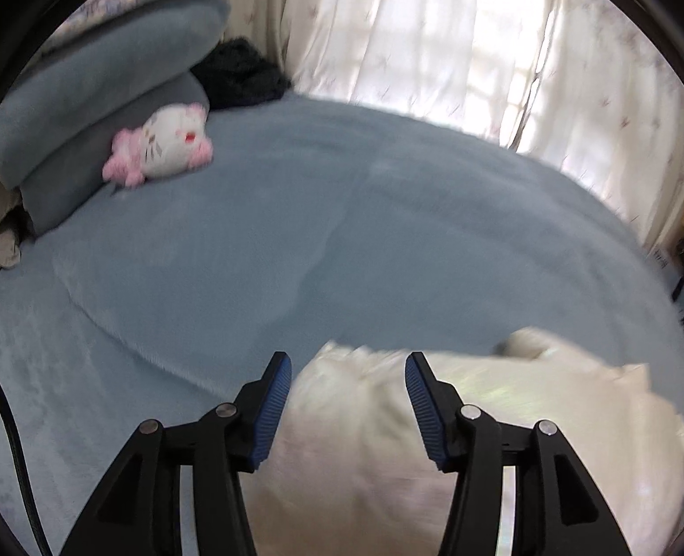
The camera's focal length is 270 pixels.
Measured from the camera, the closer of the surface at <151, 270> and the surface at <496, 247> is the surface at <151, 270>.
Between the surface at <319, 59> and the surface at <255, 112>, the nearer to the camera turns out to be the surface at <255, 112>.
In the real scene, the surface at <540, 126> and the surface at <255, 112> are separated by 1.07 m, point to point.
